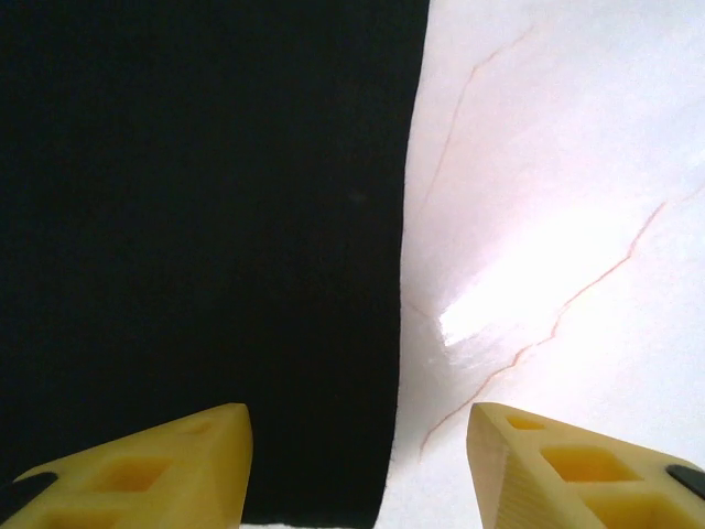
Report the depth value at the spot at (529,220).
About 11.4 cm.

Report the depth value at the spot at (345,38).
About 10.1 cm.

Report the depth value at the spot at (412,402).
About 11.6 cm.

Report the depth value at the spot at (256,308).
About 10.9 cm.

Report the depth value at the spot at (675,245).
About 12.0 cm.

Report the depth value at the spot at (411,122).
About 10.7 cm.

